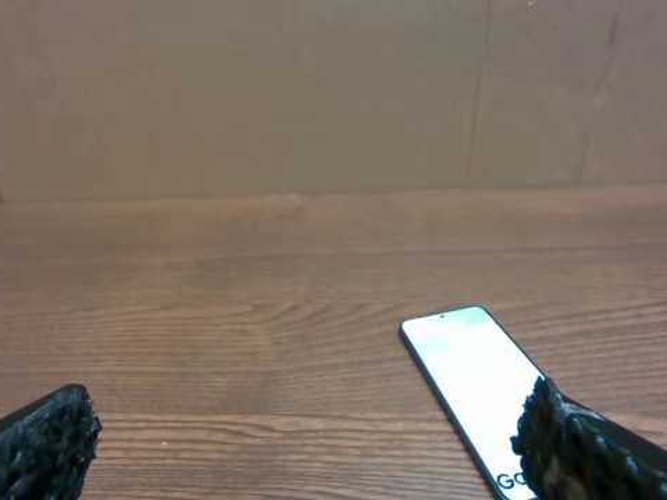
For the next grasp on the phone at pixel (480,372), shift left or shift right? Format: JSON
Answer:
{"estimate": "right"}
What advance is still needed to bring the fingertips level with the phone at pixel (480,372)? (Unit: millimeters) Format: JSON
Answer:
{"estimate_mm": 170}
